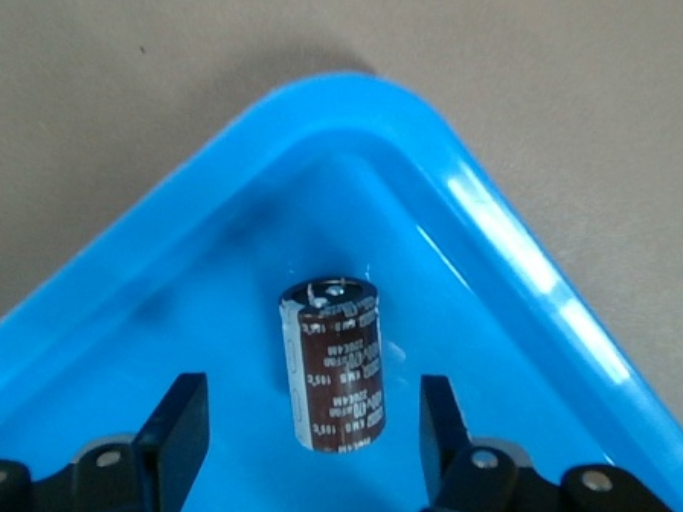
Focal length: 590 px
The tray at (x=513, y=240) sits, compared with the upright capacitor, to the right in the photo.
Toward the tray at (x=513, y=240), the upright capacitor must move in the image in this vertical direction: up.
